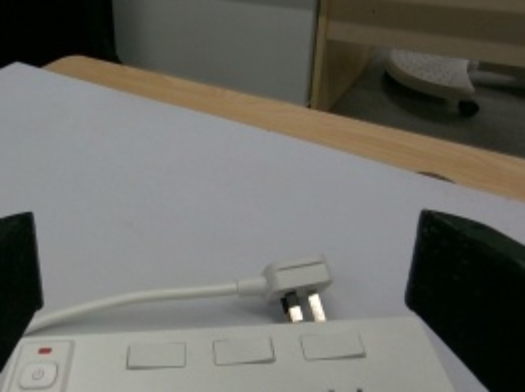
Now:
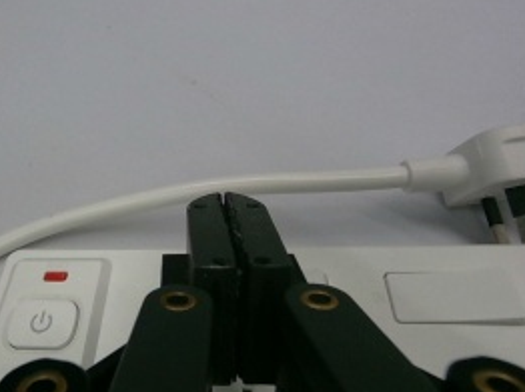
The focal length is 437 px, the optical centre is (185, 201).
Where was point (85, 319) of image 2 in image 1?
[61, 371]
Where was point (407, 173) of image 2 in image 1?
[236, 286]
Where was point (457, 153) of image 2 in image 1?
[263, 274]
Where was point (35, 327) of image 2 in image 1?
[34, 377]
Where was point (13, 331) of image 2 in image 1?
[22, 379]
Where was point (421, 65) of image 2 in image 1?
[270, 211]
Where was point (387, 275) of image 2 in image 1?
[214, 342]
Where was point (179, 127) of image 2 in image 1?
[119, 255]
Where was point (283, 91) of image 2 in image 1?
[185, 230]
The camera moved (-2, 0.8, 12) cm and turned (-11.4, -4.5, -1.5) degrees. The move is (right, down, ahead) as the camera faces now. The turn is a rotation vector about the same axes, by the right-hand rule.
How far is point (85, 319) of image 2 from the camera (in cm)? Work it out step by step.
Match in image 1: (61, 371)
Lens distortion: small
Corrected for the turn = (61, 371) rotated by (11.4, 4.5, 1.5) degrees = (100, 272)
Parallax in y = 272 − 319 = -47 px
Pixels from centre = 272 − 201 = 71 px
Depth = (focal length × move down − pixels from centre × move ahead) / parallax = (437 × 0.8 − 71 × 12) / (-47) = (349.6 − 852) / (-47) = -502.4 / (-47) = 10.7 cm
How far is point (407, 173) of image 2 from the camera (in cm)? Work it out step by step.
Match in image 1: (236, 286)
Lens distortion: small
Corrected for the turn = (236, 286) rotated by (11.4, 4.5, 1.5) degrees = (269, 200)
Parallax in x = 269 − 407 = -138 px
Pixels from centre = 269 − 185 = 84 px
Depth = (focal length × move right − pixels from centre × move ahead) / parallax = (437 × (-2) − 84 × 12) / (-138) = (-874 − 1008) / (-138) = -1882 / (-138) = 13.6 cm
